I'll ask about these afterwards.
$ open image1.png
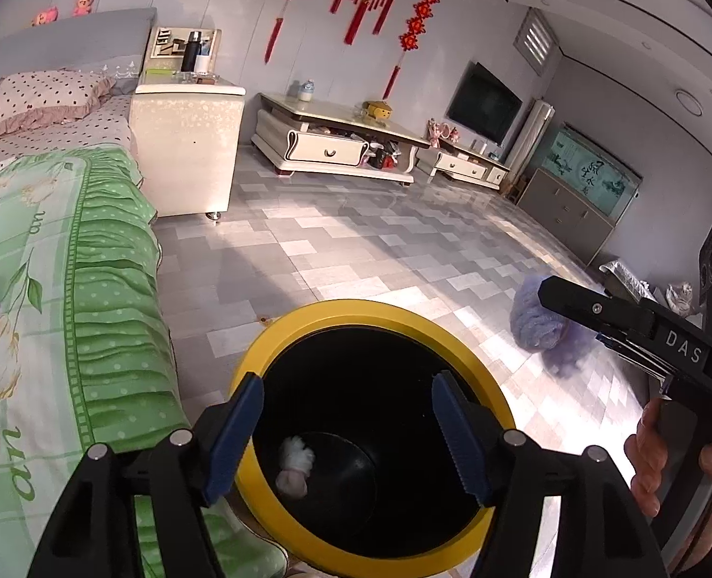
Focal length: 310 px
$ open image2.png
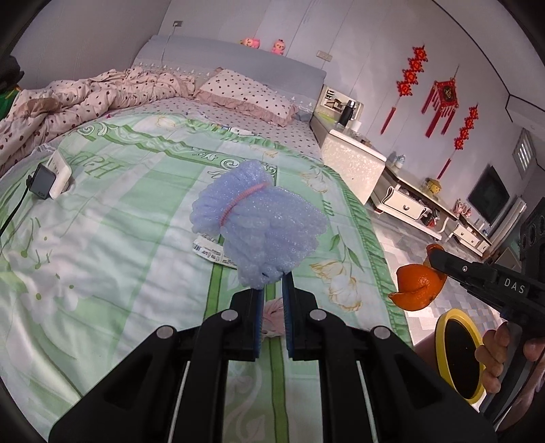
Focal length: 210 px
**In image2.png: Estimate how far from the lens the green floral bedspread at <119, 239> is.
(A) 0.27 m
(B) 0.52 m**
A

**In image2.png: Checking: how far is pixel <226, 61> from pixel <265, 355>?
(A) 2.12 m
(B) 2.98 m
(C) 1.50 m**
A

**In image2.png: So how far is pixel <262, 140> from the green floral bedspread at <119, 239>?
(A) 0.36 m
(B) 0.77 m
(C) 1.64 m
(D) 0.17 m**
B

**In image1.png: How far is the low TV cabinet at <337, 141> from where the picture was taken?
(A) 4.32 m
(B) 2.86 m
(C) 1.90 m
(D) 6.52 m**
C

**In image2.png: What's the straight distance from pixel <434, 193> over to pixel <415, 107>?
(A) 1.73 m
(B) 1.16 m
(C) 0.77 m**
B

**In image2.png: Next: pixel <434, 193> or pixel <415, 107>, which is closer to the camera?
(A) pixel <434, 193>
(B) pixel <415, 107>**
B

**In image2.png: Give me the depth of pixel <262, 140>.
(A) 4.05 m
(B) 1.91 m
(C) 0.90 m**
C

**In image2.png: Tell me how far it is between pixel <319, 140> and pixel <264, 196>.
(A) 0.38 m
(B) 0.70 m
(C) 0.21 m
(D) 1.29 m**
D

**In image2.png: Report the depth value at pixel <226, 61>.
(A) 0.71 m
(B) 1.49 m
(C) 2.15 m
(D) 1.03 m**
B

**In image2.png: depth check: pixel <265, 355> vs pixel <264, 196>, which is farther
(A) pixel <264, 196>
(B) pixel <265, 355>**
B

